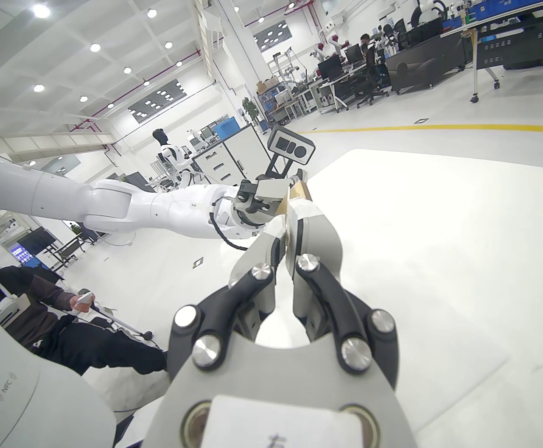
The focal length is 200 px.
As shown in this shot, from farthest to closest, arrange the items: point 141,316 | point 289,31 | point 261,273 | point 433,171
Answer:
point 289,31, point 141,316, point 433,171, point 261,273

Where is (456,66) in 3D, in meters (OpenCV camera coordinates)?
(2.757, -2.314, 3.038)

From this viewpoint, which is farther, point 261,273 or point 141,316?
point 141,316

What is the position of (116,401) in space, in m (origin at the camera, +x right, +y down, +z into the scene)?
(-1.011, 1.148, 1.077)

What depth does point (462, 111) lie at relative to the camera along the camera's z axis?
2.055 m

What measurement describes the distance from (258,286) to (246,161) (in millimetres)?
1892

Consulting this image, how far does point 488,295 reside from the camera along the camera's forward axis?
0.223m

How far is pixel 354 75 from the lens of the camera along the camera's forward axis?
3920mm

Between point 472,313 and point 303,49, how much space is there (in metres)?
7.237

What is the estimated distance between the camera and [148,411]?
59.6cm

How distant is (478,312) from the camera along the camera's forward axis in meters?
0.216

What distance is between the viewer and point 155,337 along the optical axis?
4.653 ft

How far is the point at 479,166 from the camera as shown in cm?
38.0

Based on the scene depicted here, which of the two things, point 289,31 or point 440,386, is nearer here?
point 440,386

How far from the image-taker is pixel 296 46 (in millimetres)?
5557

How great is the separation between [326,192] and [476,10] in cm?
257.7

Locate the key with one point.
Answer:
[289, 231]

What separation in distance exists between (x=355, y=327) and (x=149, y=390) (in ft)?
5.223

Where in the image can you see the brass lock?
(298, 189)
